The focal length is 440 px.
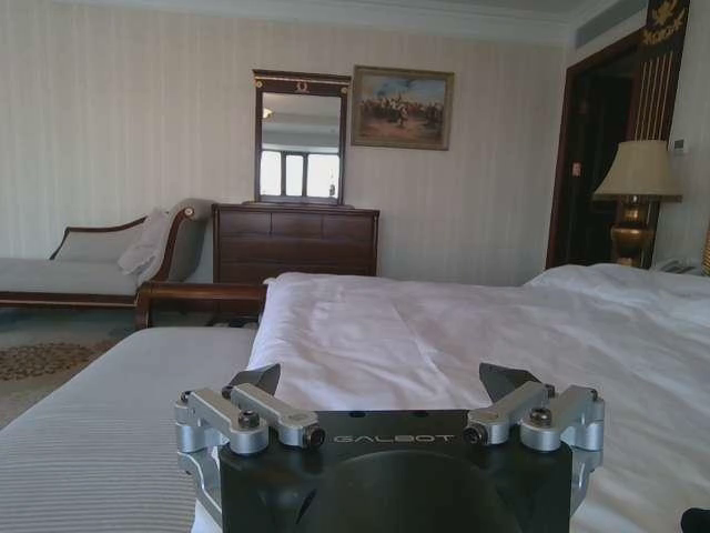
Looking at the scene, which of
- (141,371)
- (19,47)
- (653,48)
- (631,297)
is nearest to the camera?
(141,371)

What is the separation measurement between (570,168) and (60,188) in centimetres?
401.3

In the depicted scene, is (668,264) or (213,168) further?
(213,168)

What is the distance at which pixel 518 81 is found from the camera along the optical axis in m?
3.544

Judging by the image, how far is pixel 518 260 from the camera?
148.17 inches

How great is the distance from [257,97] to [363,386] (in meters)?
3.095

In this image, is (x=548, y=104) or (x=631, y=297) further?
(x=548, y=104)

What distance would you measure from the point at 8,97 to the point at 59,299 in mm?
1652

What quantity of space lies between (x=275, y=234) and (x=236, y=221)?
278 mm

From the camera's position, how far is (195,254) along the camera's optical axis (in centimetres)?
321.0

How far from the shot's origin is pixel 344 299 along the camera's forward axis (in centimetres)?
123.8

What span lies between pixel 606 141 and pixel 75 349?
405.4 cm

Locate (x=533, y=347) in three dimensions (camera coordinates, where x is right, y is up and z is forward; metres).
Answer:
(0.361, -0.152, 0.898)

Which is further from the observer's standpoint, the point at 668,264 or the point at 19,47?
the point at 19,47

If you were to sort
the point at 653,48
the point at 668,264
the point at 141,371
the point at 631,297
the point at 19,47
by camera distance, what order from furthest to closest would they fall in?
1. the point at 19,47
2. the point at 653,48
3. the point at 668,264
4. the point at 631,297
5. the point at 141,371

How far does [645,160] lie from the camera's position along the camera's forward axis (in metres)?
2.287

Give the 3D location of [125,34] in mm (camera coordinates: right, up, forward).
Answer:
(-1698, 1744, 3179)

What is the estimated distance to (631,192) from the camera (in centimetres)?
230.6

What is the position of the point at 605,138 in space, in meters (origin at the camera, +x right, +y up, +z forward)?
(1.988, 1.082, 3.493)

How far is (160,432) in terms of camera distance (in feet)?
2.738

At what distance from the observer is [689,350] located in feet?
2.981

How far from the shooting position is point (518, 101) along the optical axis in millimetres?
3569

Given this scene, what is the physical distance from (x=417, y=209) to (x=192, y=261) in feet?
5.903
